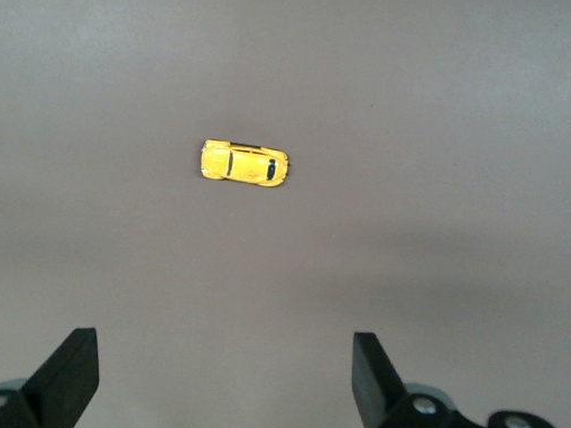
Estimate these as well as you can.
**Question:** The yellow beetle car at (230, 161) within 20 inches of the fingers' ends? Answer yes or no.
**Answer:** Yes.

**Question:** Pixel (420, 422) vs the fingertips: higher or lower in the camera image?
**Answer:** Lower.

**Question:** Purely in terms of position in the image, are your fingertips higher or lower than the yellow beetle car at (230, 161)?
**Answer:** Lower.

